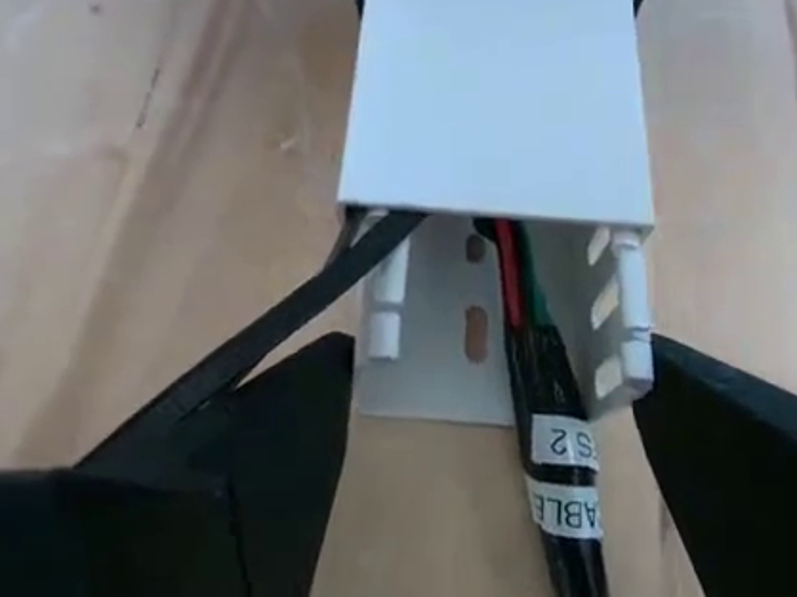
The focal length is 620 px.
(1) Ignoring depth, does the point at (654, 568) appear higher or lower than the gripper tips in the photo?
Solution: The point at (654, 568) is lower in the photo.
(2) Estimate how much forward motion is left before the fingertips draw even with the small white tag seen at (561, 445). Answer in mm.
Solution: Looks like 7 mm.
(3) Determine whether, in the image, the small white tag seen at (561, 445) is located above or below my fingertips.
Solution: In the image, the small white tag seen at (561, 445) is below the fingertips.
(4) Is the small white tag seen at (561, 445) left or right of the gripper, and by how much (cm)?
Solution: That's 1.7 cm to the right.
